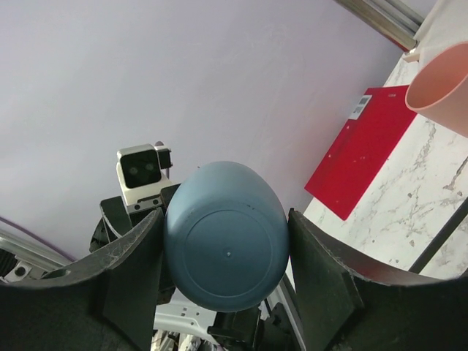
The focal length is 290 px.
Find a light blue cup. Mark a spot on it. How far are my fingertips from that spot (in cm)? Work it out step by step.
Where the fingertips would meet: pixel (229, 216), depth ≈ 14.9 cm
Light blue cup: pixel (227, 239), depth ≈ 11.9 cm
Forward = object depth - fingertip depth = 11.9 - 14.9 = -3.0 cm
Right of the fingertips ≈ 0.0 cm
Down from the fingertips ≈ 0.6 cm
Total distance = sqrt(forward^2 + right^2 + down^2) = sqrt((-3.0)^2 + 0.0^2 + 0.6^2) = 3.1 cm
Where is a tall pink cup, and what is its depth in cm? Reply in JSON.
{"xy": [437, 91], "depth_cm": 36.3}
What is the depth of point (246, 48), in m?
0.720
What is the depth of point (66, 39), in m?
0.685
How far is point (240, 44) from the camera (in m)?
0.716
